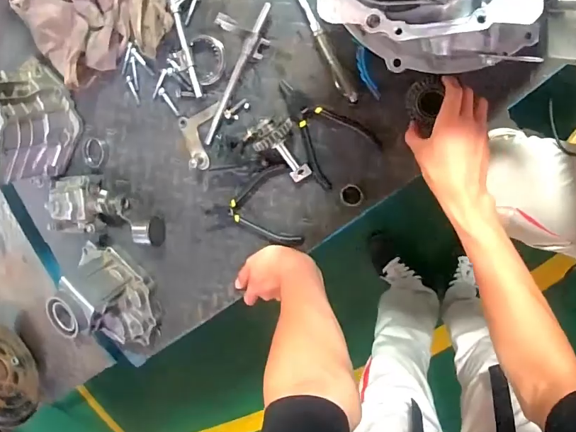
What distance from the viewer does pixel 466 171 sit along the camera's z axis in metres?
0.46

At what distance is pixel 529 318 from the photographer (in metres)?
0.41

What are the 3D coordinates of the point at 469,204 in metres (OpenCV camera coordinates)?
(0.199, -0.009, 0.455)

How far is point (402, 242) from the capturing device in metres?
1.28

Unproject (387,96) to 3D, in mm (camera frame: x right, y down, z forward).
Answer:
(135, -163, 568)

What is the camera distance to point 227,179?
2.202 ft

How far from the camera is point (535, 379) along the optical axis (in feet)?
1.27

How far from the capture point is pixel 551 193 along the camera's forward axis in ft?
1.64

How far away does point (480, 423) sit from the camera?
0.65 meters

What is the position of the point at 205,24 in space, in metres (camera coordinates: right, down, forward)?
(-0.136, -0.280, 0.609)

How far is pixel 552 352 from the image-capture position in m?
0.38

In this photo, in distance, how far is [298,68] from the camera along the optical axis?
58.9cm
